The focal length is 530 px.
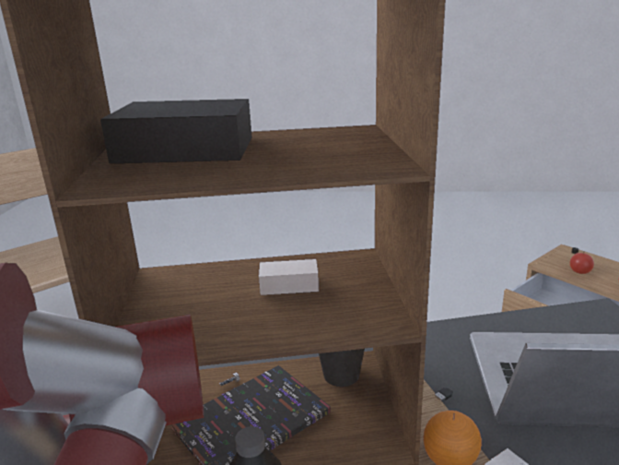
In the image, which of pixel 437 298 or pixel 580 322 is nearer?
pixel 580 322

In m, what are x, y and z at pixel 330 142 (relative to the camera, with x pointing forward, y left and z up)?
(0.695, -0.027, 0.117)

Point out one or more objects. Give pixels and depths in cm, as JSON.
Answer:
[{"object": "laptop", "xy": [609, 381], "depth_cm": 66.8}, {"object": "box", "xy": [178, 131], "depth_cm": 61.7}, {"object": "block", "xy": [288, 277], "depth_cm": 73.4}]

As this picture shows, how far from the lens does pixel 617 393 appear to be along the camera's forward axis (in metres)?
0.689

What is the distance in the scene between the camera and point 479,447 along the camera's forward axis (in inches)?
27.01

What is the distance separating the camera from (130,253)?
0.785 metres

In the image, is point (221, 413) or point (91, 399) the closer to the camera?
point (91, 399)

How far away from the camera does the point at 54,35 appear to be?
0.552 meters

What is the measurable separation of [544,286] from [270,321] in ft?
4.659

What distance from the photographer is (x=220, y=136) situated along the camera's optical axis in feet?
2.029

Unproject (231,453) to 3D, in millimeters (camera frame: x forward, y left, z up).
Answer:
(732, 106, -302)

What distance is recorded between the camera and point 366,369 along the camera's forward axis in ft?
2.951

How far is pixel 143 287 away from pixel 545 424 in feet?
2.037

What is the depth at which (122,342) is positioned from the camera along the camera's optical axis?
0.462 m

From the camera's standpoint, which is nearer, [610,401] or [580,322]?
[610,401]

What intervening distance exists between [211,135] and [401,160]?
0.220 m

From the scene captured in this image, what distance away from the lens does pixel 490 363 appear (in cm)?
88.8

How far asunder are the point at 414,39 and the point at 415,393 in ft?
1.406
